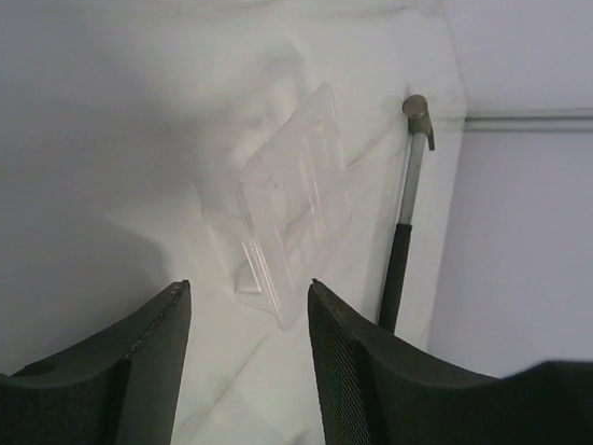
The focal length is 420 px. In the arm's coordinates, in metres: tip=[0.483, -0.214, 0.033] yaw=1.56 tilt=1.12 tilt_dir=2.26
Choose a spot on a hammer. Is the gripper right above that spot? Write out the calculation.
Hammer: at (405, 235)
Where the gripper would land: (183, 274)
Error right in the image ≈ 0.284 m
Error up in the image ≈ -0.045 m (as if seen from straight overhead; perspective puts the point's pixel above the landing spot)
Image right, in the arm's axes = (cos(yaw), sin(yaw)) = (cos(1.56), sin(1.56)) = (0.011, 1.000)
Image up, in the arm's axes = (-sin(yaw), cos(yaw)) = (-1.000, 0.011)
Move = error right × image right + error up × image up = 0.284 × (0.011, 1.000) + (-0.045) × (-1.000, 0.011) = (0.048, 0.284) m
Target = tip + move = (0.483, -0.214) + (0.048, 0.284) = (0.531, 0.070) m
Length of the move = √(0.048² + 0.284²) = 0.288 m
Lined up (within 0.02 m)? 0.288 ≥ 0.02, so no
